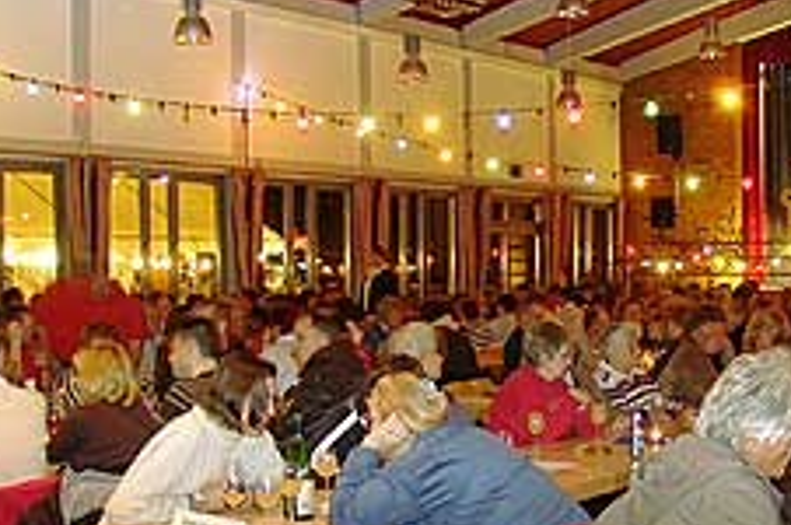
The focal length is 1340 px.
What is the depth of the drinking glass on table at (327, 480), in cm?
479.3
